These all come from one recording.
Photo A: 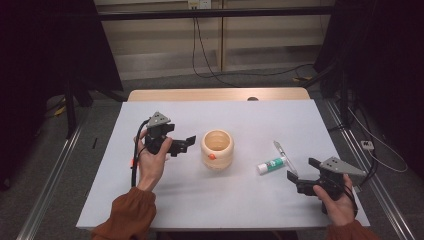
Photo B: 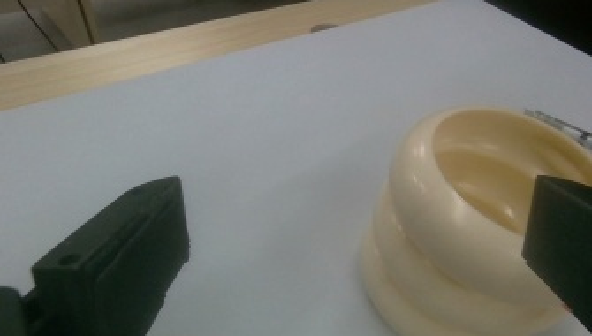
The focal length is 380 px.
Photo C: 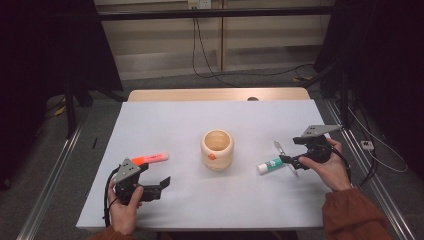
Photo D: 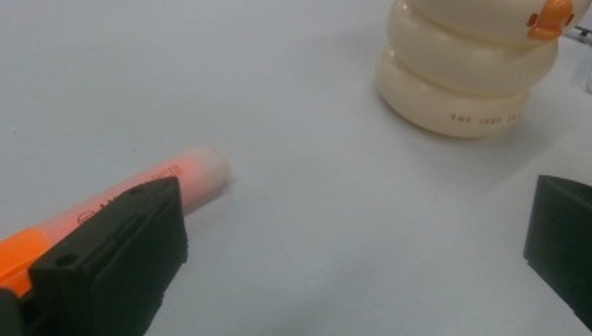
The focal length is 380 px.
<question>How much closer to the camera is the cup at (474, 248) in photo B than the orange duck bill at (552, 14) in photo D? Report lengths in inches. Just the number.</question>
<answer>1.5</answer>
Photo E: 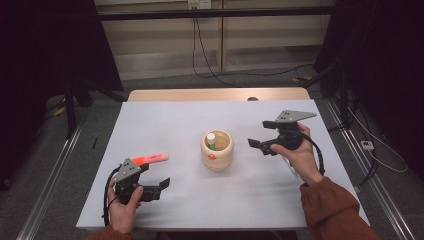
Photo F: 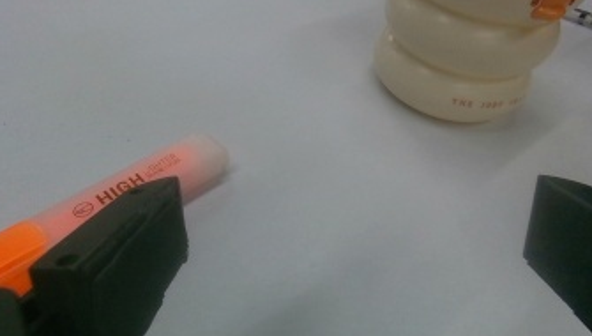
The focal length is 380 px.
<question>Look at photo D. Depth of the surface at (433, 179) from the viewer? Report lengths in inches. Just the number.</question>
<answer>8.2</answer>
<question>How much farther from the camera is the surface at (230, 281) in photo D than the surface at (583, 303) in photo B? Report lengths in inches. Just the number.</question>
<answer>3.4</answer>
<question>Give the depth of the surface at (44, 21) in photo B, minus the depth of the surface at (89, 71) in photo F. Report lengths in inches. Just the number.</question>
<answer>42.1</answer>
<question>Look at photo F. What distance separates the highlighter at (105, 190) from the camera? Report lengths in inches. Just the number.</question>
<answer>6.3</answer>
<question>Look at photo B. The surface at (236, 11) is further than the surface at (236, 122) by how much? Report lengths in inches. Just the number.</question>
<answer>56.4</answer>
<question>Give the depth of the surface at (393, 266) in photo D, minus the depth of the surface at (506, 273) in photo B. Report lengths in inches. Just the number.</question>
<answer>1.6</answer>
